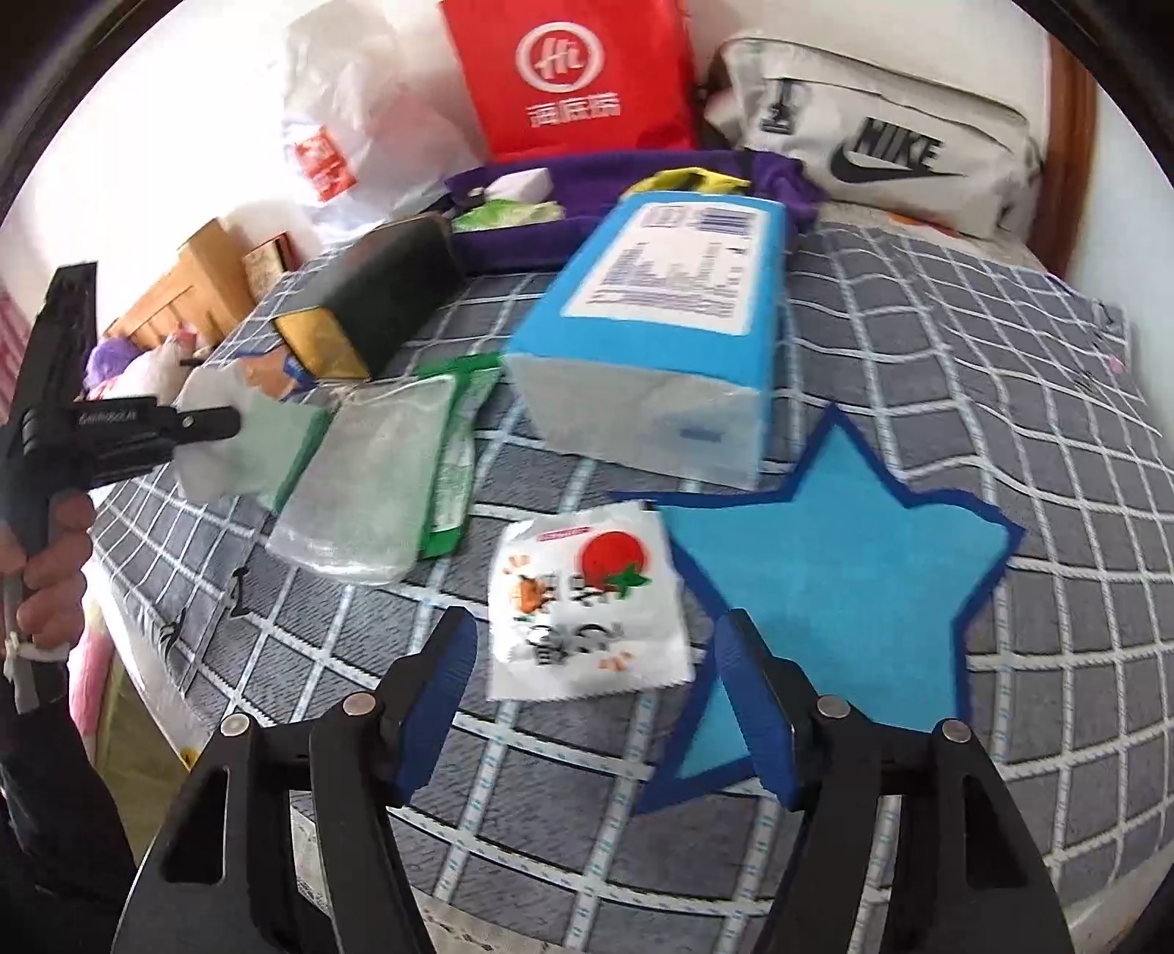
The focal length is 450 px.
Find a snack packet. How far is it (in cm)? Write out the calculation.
Position in the image: (585, 601)
Endpoints: (488, 613), (678, 590)
Size in pixels = √((678 - 488)² + (613 - 590)²) = 191 px
Actual size ≈ 6.6 cm
Depth = focal length · actual size / size in pixels = 450 · 6.6 / 191 = 15.5 cm
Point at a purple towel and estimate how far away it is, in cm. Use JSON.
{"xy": [593, 180], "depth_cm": 37.6}
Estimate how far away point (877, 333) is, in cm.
19.8
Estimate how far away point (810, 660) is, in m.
0.122
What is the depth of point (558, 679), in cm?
13.6
